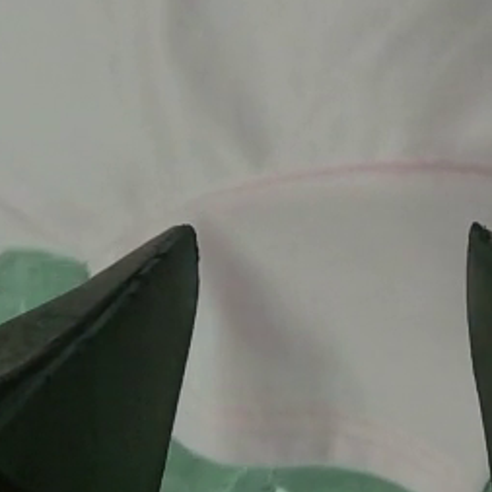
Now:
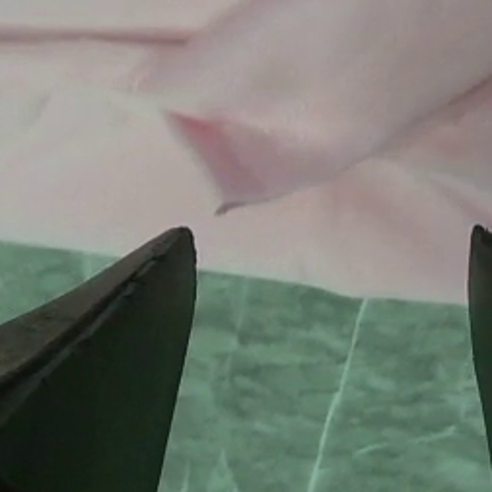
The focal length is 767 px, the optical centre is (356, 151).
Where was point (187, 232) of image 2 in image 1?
on the gripper
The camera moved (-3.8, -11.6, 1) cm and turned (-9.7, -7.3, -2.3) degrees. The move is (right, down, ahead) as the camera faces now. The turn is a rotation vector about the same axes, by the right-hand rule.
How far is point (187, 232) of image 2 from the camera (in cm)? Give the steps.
Same point in image 1: it moves with the camera, so can't triangulate
Depth by eye ≈ 14.4 cm
